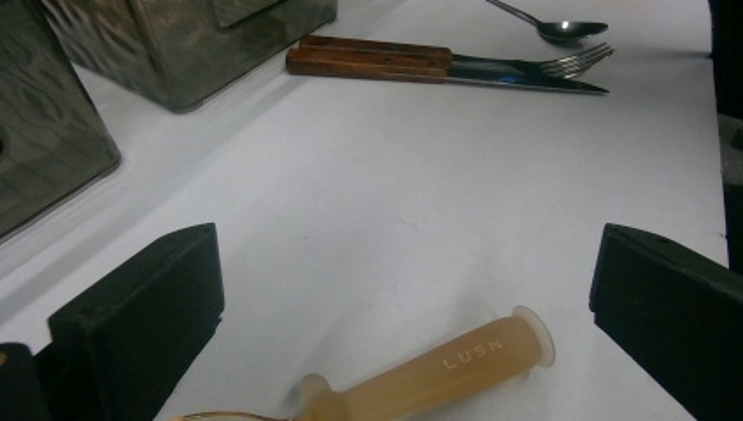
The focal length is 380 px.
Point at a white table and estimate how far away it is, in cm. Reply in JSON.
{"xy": [395, 176], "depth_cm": 18.7}
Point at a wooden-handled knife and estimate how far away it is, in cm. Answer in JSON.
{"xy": [438, 72], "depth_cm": 23.5}
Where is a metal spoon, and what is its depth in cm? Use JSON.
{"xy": [563, 27], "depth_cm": 28.1}
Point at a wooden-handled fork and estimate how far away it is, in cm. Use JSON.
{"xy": [491, 60], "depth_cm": 25.2}
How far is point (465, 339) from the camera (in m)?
0.123
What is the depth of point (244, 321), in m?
0.136
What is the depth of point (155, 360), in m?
0.061
